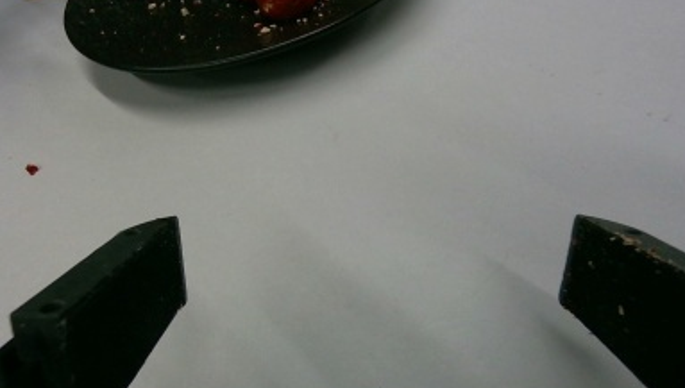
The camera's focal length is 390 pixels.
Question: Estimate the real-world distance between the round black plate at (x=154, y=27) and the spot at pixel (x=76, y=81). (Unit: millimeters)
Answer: 54 mm

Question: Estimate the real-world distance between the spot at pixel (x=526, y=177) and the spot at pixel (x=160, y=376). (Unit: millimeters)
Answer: 129 mm

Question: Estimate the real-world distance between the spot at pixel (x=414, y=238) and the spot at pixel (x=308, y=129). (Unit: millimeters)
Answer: 65 mm

